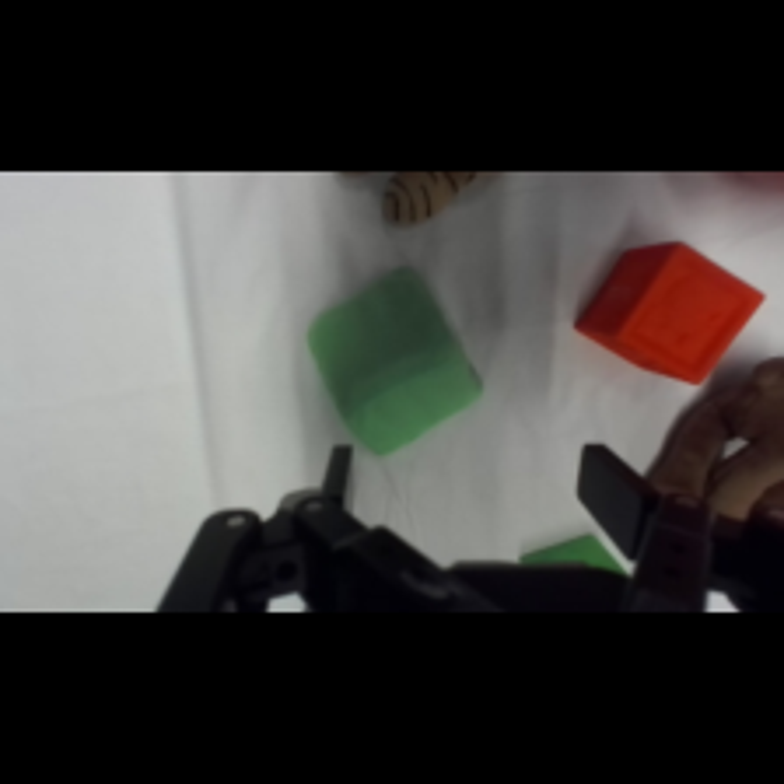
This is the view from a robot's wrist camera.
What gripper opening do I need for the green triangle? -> The green triangle is approximately 7.4 cm in width.
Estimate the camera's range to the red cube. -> The depth at the red cube is 22.2 cm.
